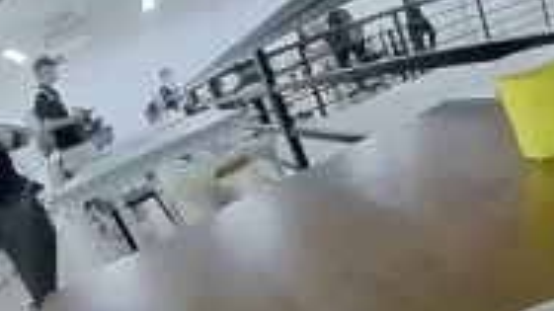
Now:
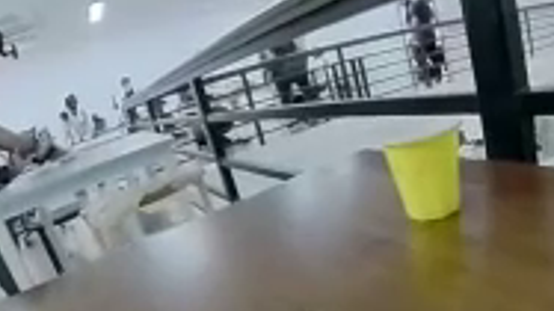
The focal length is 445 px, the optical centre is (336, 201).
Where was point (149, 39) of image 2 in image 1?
[201, 24]
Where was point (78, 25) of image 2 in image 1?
[132, 14]
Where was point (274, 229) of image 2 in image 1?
[368, 183]
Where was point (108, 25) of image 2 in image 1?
[160, 12]
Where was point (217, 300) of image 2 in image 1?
[324, 257]
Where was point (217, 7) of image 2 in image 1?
out of view
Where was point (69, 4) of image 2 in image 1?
out of view
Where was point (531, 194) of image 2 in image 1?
out of view
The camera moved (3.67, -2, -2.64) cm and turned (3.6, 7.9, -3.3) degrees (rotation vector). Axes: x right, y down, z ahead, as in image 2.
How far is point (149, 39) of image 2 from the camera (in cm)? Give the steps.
Match in image 1: (201, 24)
Lens distortion: too large to triangulate
Depth by eye ≈ 413.9 cm
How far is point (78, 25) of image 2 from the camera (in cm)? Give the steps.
Match in image 1: (132, 14)
Lens distortion: too large to triangulate
Depth by eye ≈ 380.1 cm
